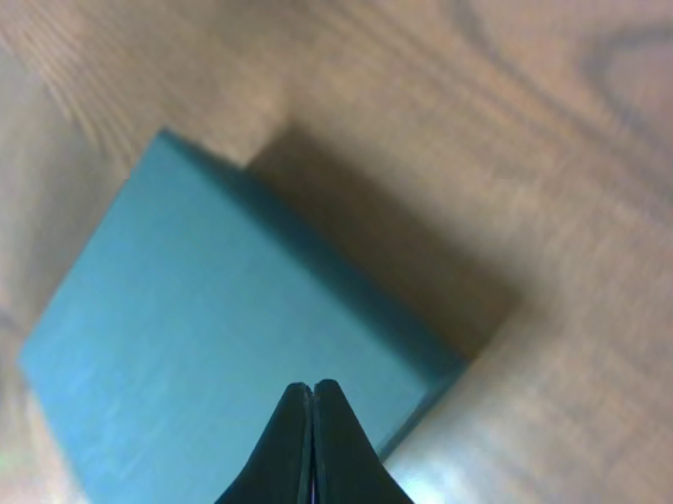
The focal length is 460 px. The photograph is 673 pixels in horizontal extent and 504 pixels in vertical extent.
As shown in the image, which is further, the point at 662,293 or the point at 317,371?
the point at 662,293

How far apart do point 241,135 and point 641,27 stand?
245 mm

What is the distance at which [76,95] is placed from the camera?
426 millimetres

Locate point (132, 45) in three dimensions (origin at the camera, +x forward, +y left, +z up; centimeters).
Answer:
(40.0, 18.7, 18.9)

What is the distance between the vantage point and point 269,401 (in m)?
0.20

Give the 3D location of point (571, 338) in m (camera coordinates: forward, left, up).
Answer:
(0.231, -0.115, -0.042)

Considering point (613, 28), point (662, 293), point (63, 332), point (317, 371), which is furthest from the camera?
point (63, 332)

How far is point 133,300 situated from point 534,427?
0.22 meters

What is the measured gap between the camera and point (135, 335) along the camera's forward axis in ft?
0.79

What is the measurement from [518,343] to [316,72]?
215 mm

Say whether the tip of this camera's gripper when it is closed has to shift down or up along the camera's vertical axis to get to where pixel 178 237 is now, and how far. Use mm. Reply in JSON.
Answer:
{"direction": "up", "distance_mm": 42}

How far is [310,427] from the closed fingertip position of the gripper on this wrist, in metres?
0.02

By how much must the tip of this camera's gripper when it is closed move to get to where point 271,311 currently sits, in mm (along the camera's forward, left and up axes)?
(113, 23, 7)

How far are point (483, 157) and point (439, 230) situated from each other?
1.84 inches

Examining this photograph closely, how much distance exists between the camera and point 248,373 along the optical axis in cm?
20.7

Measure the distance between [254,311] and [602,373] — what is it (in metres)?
0.17

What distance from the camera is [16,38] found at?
1.608 ft

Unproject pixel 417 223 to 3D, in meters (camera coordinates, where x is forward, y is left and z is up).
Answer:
(0.270, -0.047, 0.017)

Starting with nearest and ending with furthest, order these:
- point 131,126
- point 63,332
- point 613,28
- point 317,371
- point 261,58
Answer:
point 317,371, point 613,28, point 63,332, point 261,58, point 131,126

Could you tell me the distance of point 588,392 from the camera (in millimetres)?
225

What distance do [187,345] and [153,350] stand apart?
0.077 ft

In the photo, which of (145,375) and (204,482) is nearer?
(204,482)

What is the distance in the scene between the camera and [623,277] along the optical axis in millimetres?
225

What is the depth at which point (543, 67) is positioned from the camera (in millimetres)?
252

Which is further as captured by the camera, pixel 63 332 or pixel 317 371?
pixel 63 332

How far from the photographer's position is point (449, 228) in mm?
262

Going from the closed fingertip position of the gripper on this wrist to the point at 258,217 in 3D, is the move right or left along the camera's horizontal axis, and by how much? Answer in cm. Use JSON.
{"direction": "left", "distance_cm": 3.2}
